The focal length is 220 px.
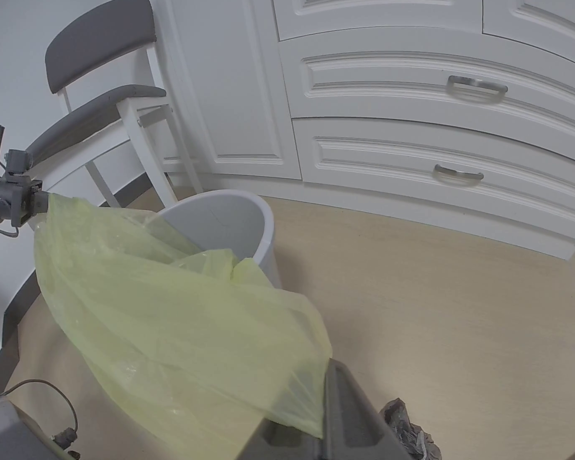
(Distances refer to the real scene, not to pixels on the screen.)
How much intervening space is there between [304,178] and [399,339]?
18.75 inches

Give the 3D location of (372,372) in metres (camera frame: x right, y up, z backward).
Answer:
(0.130, -0.224, -0.282)

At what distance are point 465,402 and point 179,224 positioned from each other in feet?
1.718

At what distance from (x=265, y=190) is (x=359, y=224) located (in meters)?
0.352

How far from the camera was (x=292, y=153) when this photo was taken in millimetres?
588

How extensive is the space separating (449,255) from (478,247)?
0.097 metres

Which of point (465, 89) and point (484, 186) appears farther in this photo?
point (484, 186)

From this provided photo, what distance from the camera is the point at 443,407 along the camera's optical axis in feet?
0.673

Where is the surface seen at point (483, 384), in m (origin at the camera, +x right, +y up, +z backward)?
(0.303, -0.240, -0.205)

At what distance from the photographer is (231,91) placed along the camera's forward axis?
0.550 meters

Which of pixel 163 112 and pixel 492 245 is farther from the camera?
pixel 163 112

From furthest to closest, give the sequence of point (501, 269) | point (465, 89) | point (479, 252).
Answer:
point (479, 252)
point (501, 269)
point (465, 89)

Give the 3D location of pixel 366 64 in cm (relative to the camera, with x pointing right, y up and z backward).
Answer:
(14.1, 32.6, -34.9)

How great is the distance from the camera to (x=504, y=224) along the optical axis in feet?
1.205

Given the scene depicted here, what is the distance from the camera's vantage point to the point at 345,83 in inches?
15.62

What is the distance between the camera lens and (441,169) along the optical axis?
38.8cm

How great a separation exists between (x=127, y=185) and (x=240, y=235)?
1104mm

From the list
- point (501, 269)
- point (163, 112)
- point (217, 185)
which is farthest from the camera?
point (217, 185)

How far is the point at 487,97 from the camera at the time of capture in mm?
256

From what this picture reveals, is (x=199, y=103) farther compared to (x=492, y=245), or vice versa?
(x=199, y=103)

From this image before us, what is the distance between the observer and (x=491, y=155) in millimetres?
310

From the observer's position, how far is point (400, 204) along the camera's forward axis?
1.687 feet

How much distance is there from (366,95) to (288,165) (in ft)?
0.957
